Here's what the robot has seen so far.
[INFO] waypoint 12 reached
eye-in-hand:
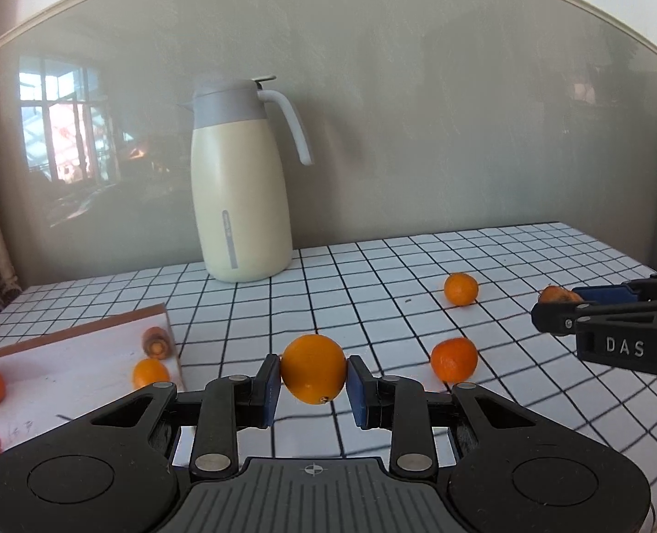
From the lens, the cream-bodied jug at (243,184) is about forty-three centimetres away.
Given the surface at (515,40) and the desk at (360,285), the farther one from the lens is the surface at (515,40).
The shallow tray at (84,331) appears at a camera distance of twenty-nine centimetres.
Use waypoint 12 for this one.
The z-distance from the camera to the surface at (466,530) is four centimetres.
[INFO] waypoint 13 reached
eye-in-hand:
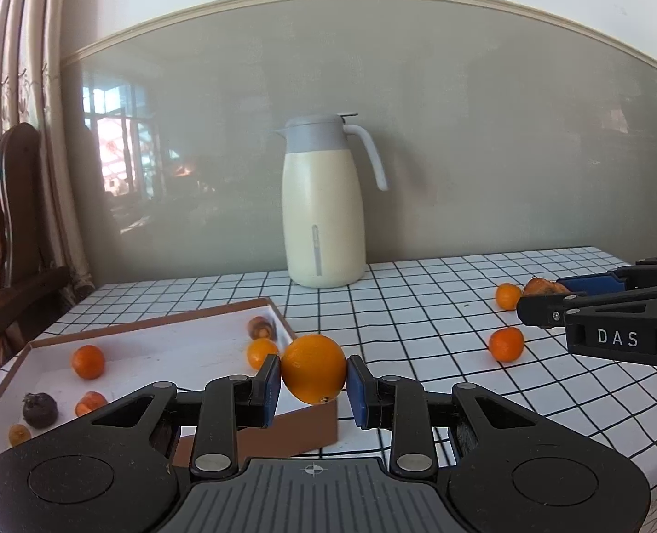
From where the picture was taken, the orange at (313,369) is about fourteen centimetres away.
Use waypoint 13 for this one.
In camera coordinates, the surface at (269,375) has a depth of twelve centimetres.
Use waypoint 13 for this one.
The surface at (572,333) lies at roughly thirteen centimetres from the camera.
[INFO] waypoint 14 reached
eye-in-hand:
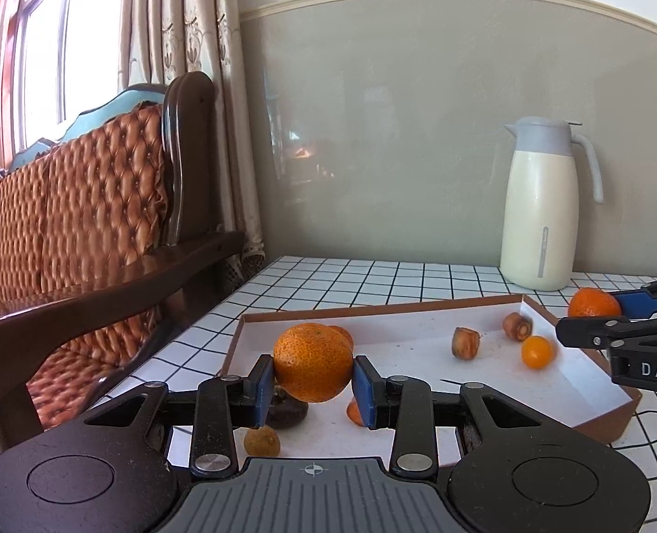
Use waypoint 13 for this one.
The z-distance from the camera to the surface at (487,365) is thirty-three centimetres.
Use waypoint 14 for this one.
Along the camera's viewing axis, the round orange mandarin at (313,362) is fourteen centimetres out.
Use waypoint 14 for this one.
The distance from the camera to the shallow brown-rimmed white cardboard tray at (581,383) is twenty-five centimetres.
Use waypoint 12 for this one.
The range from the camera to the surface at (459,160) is sixty centimetres.
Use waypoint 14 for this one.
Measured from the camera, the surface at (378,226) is sixty-nine centimetres away.
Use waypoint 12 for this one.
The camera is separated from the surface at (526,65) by fifty-four centimetres.
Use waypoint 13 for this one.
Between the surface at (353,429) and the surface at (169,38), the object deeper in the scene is the surface at (169,38).
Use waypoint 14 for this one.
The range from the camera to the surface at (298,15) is fifty-nine centimetres.
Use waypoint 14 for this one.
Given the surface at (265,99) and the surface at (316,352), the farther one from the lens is the surface at (265,99).
